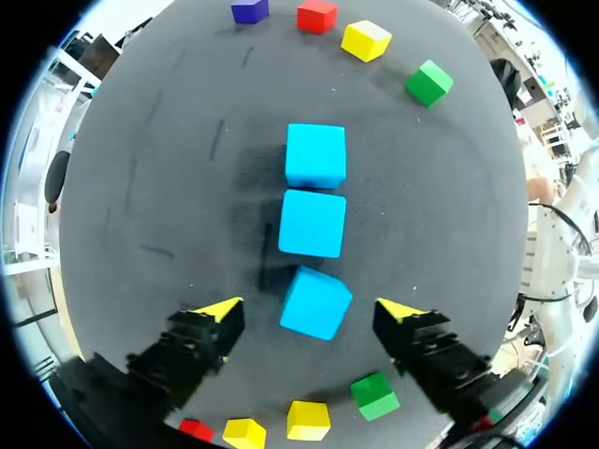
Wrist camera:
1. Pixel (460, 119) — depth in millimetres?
133
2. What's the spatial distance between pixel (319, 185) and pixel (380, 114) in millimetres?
81
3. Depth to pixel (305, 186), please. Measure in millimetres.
116
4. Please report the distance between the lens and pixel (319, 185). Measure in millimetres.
113
